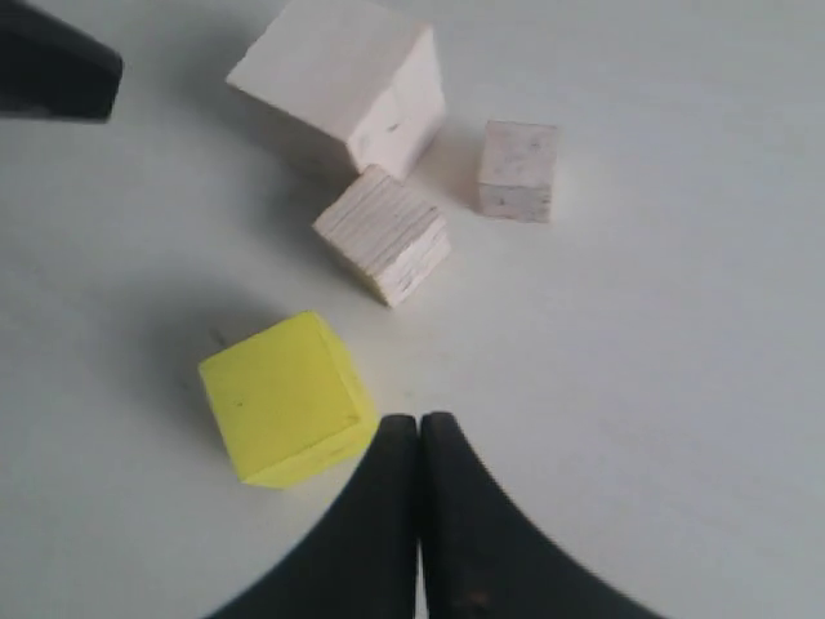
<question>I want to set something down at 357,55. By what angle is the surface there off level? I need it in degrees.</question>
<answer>1°.</answer>
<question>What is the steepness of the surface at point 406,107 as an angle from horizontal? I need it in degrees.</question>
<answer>89°.</answer>
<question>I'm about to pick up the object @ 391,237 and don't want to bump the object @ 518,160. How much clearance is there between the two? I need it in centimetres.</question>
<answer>2.7 cm.</answer>
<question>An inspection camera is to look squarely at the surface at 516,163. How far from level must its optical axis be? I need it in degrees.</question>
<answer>88°.</answer>
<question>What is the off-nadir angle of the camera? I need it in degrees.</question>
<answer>20°.</answer>
